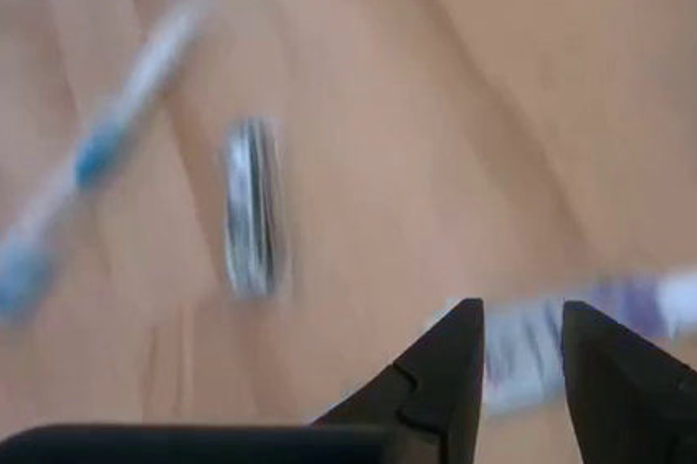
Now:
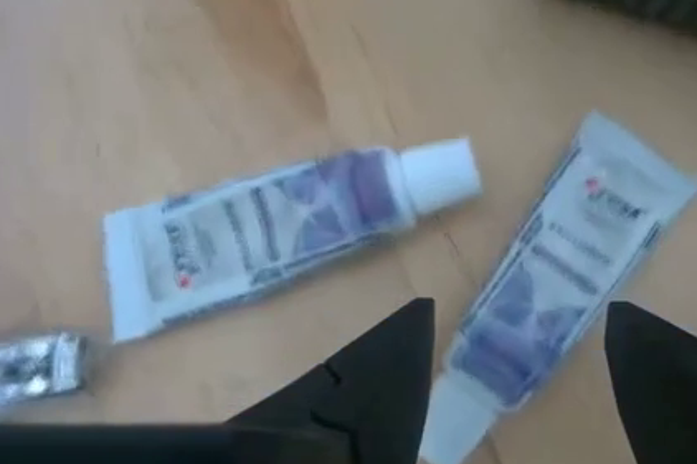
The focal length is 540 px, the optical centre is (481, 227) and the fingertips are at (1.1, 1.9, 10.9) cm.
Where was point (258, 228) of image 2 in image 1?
[550, 345]
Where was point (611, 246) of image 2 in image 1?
out of view
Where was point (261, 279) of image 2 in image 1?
[550, 385]
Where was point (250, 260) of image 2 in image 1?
[542, 368]
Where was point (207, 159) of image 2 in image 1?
[497, 282]
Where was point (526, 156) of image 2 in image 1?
out of view
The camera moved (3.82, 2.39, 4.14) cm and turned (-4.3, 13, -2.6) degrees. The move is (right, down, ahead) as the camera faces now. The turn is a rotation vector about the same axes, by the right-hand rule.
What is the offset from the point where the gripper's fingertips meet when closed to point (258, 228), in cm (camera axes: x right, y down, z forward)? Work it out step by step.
Match in image 1: (550, 345)
Lens distortion: small
Corrected for the turn = (550, 345) rotated by (4.3, -13, 2.6) degrees = (422, 303)
Disparity in x = 422 − 258 = 164 px
Pixels from centre = 422 − 481 = -59 px
Depth = (focal length × move right − pixels from centre × move ahead) / disparity = (540 × 3.82 − (-59) × 4.14) / 164 = (2062.8 − (-244.26)) / 164 = 2307.06 / 164 = 14.1 cm
Right of the camera = (x − centre x) × depth / focal length = (258 − 481) × 14.1 / 540 = -5.8 cm
Down from the camera = (y − centre y) × depth / focal length = (228 − 227) × 14.1 / 540 = 0.0 cm
From the fingertips = (right, down, depth) − fingertips = (-5.8, 0.0, 14.1) − (1.1, 1.9, 10.9) = (-6.9, -1.9, 3.2) cm
Would the fingertips close on that exact spot? no
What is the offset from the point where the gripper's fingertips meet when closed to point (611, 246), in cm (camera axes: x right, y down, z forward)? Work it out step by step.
Match in image 1: out of view, so can't triangulate
Depth by eye ≈ 14.0 cm
Right of the camera = (x − centre x) × depth / focal length = (611 − 481) × 14.0 / 540 = 3.4 cm
Down from the camera = (y − centre y) × depth / focal length = (246 − 227) × 14.0 / 540 = 0.5 cm
From the fingertips = (right, down, depth) − fingertips = (3.4, 0.5, 14.0) − (1.1, 1.9, 10.9) = (2.3, -1.4, 3.1) cm
Would the fingertips close on that exact spot? no
